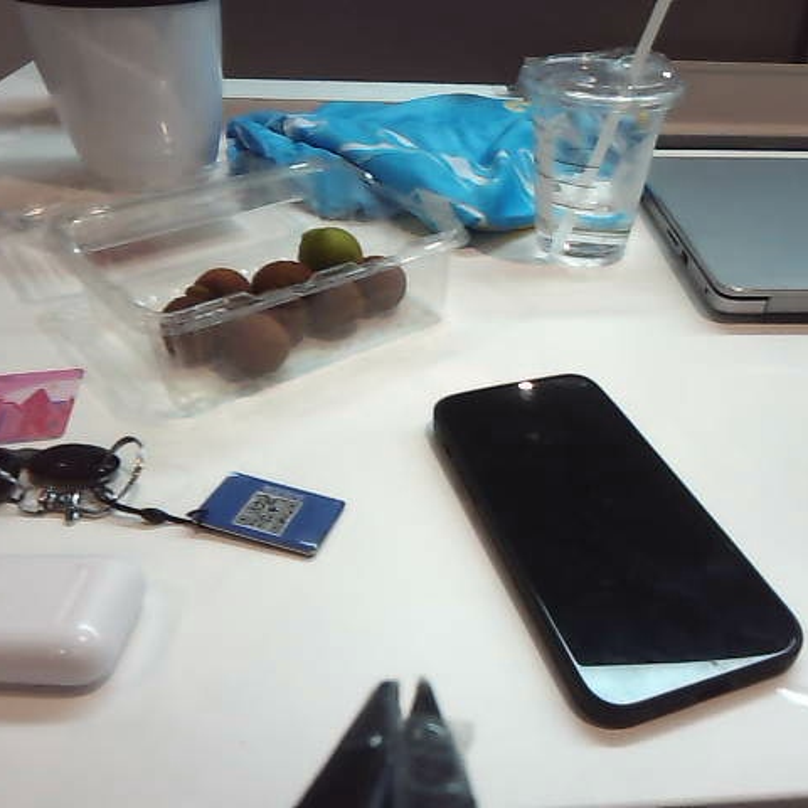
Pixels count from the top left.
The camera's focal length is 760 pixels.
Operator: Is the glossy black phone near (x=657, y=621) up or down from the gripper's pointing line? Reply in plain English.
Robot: For pointing at the glossy black phone near (x=657, y=621), the required vertical shift in the gripper's own frame is down.
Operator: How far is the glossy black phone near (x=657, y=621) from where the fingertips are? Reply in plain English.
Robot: Right now, the glossy black phone near (x=657, y=621) is 17.3 cm from the gripper tips.
